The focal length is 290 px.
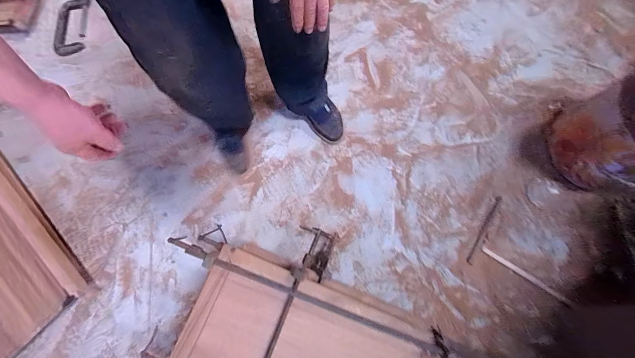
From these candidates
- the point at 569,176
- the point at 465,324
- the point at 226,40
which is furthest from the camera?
the point at 569,176

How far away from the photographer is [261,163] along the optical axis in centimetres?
93.7

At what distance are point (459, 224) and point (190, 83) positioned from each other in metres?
0.80

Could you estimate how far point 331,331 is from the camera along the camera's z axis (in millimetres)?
638

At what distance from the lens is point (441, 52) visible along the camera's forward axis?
99.0 cm

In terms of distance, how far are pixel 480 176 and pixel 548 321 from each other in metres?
0.43

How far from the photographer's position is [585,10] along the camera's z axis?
3.117ft

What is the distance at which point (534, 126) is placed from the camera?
932mm

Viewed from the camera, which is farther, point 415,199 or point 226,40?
point 415,199

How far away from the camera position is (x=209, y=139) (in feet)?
3.16

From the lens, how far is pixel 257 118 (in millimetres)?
997

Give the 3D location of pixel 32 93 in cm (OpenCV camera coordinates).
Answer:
(-32.1, -9.7, 32.7)

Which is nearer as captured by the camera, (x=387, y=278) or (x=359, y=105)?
(x=387, y=278)

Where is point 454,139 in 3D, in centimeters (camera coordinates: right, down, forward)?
(43.5, -12.5, 92.2)

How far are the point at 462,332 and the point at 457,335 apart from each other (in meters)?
0.02

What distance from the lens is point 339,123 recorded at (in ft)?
3.06

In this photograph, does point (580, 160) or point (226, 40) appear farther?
point (580, 160)

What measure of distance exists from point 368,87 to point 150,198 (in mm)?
802

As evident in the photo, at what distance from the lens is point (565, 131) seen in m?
0.85

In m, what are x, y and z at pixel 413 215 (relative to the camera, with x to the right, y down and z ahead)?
(0.292, 0.112, 0.880)

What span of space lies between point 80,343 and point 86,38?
1028 millimetres

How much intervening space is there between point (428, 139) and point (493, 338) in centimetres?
58.6

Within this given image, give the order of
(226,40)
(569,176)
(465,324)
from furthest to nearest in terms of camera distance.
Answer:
(569,176) > (465,324) > (226,40)
